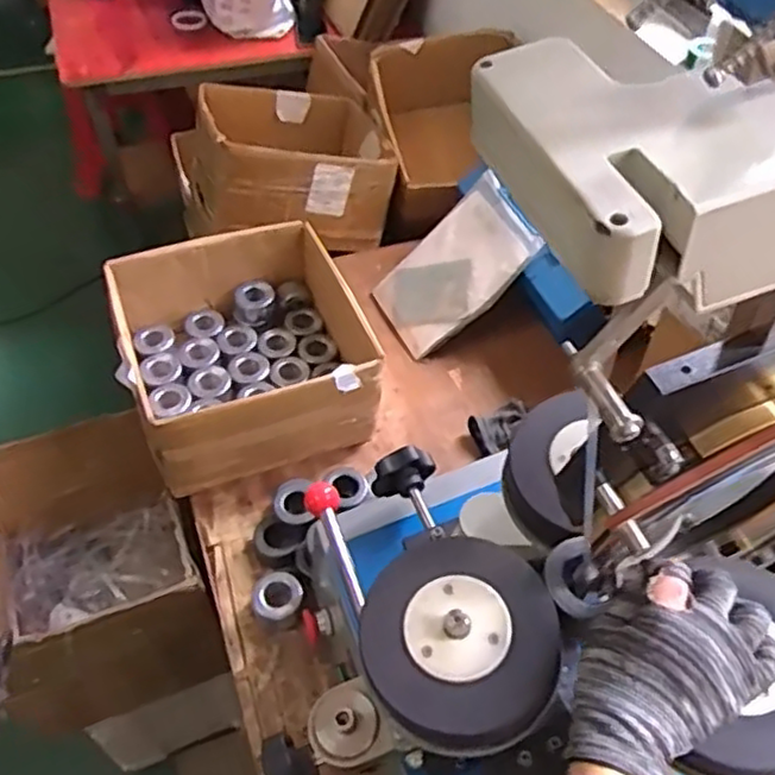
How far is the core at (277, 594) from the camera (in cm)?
91.2
